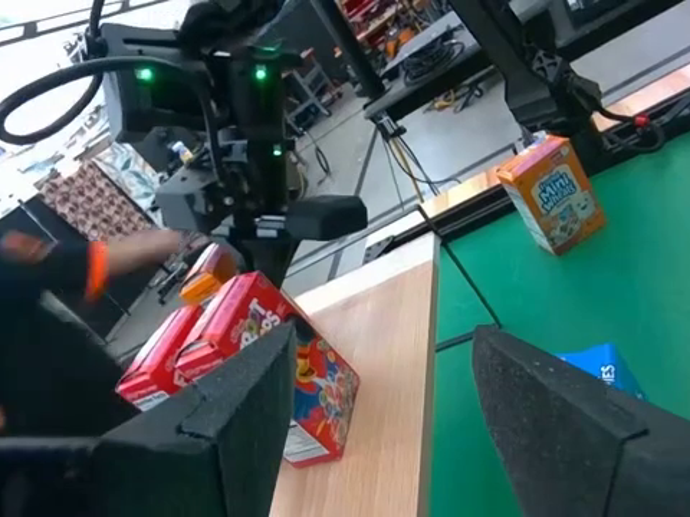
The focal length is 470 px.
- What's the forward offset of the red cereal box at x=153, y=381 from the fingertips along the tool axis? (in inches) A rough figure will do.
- The red cereal box at x=153, y=381: 6in.
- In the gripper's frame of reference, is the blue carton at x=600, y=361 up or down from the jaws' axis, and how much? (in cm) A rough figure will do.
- It's 9cm down in the gripper's frame.
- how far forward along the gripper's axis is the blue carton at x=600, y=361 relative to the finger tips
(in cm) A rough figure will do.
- About 14cm along the axis.
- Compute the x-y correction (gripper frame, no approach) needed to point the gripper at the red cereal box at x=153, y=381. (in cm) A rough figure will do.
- Shift 13cm left and 12cm down.
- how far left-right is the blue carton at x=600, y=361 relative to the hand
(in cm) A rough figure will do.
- Maybe 14cm right.
